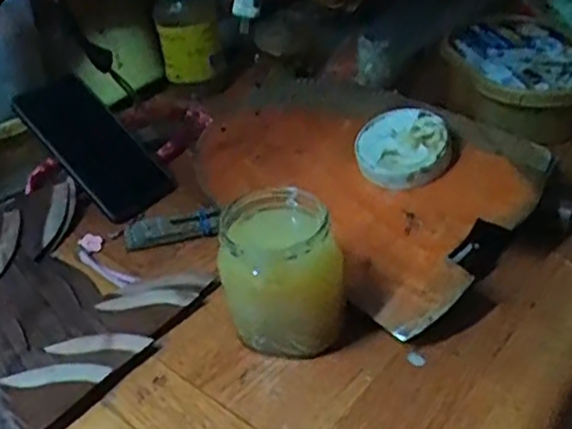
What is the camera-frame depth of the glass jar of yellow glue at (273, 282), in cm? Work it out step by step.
Edge pixels: (283, 186), (283, 356)
Real size across the line of sight ≈ 11.8 cm
Apparent size = 356 − 186 = 170 px
Focal length ≈ 690 px
Distance from the camera = focal length × real size / apparent size = 690 × 11.8 / 170 = 47.9 cm
